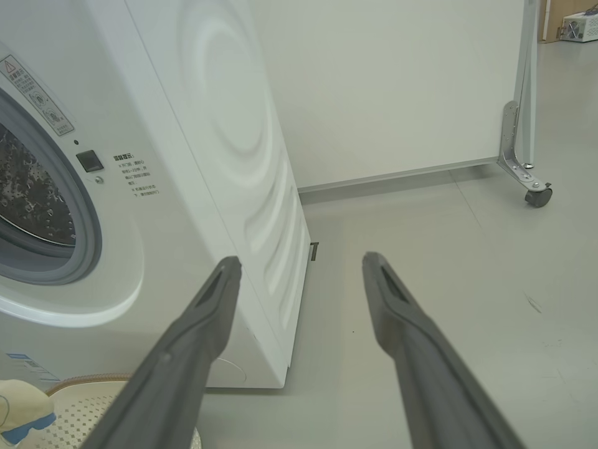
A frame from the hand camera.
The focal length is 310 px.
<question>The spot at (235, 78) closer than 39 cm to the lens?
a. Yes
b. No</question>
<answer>b. No</answer>
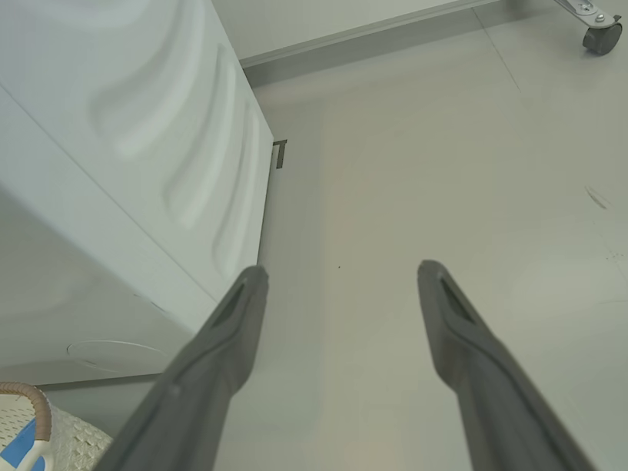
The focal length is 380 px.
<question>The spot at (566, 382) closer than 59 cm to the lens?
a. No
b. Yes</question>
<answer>b. Yes</answer>
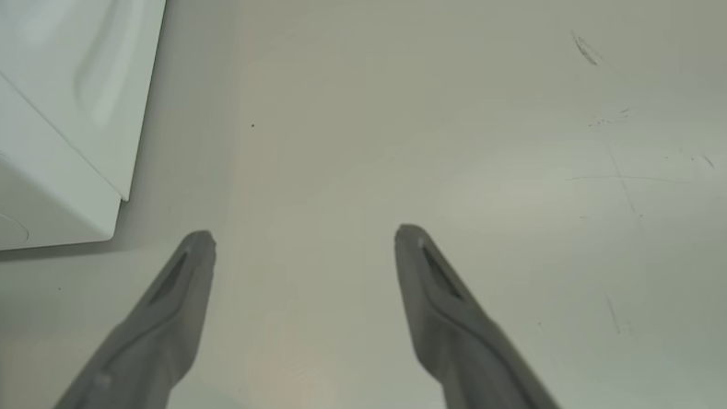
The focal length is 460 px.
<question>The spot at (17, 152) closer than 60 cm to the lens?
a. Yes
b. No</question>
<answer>a. Yes</answer>
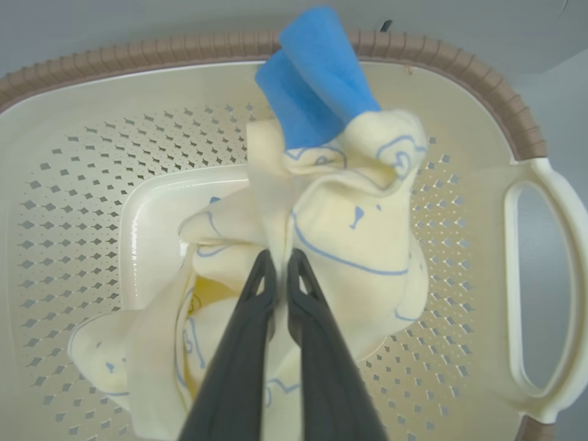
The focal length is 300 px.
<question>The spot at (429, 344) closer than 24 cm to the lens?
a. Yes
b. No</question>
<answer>a. Yes</answer>
